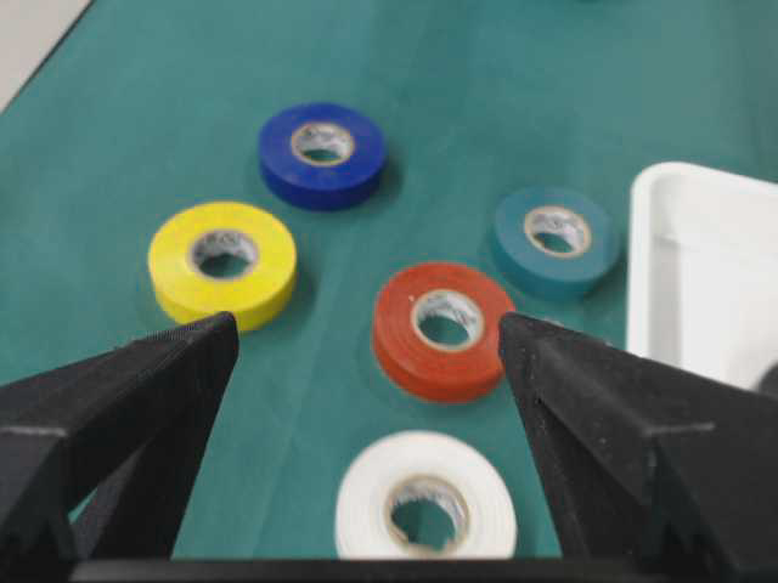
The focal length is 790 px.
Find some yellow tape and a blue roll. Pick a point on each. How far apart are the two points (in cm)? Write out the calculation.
Yellow tape: at (203, 231), depth ≈ 40.2 cm
Blue roll: at (322, 152), depth ≈ 46.7 cm
Difference in the image plane ≈ 7.7 cm
Depth difference = 46.7 − 40.2 = 6.5 cm
Total distance = √(difference in the image plane² + depth difference²) = √(7.7² + 6.5²) = 10.1 cm
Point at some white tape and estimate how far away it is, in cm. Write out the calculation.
Pixel: (406, 467)
Edge pixels: (339, 494), (508, 494)
Size in pixels = 508 − 339 = 169 px
Physical size ≈ 7.0 cm
Distance = focal length × physical size / size in pixels = 790 × 7.0 / 169 = 32.7 cm
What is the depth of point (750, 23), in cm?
60.6
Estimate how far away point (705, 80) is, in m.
0.554
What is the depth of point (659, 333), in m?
0.412
